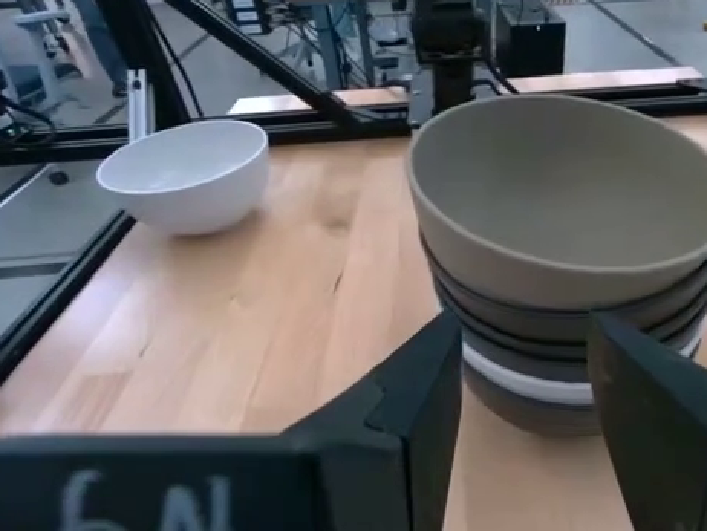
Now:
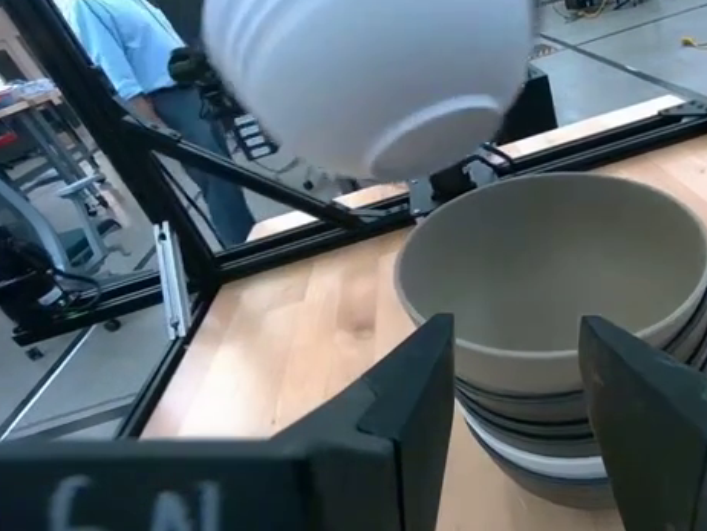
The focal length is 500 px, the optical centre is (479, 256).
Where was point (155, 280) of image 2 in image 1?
[121, 132]
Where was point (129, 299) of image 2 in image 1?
[88, 144]
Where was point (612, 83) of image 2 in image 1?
[626, 49]
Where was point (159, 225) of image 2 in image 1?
[135, 72]
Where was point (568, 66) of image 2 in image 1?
[587, 21]
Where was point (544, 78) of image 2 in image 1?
[561, 26]
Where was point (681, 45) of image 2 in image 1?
[702, 28]
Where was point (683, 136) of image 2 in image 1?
[694, 110]
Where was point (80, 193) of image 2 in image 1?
[39, 27]
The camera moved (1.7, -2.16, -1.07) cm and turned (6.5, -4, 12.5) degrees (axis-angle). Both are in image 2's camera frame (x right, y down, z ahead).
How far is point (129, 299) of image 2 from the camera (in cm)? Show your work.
Match in image 1: (88, 144)
Lens distortion: small
With the camera's turn undone = (88, 144) rotated by (-6.5, 4, -12.5) degrees = (137, 284)
Parallax in y = 284 − 299 = -15 px
Pixels from centre = 284 − 256 = 28 px
Depth = (focal length × move down − pixels from centre × move ahead) / parallax = (500 × (-2.16) − 28 × (-1.07)) / (-15) = (-1080 − (-29.96)) / (-15) = -1050.04 / (-15) = 70.0 cm
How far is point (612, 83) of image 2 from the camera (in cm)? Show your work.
Match in image 1: (626, 49)
Lens distortion: small
With the camera's turn undone = (626, 49) rotated by (-6.5, 4, -12.5) degrees = (616, 79)
Parallax in x = 616 − 612 = 4 px, too small to triangulate
Depth ≈ 359.0 cm
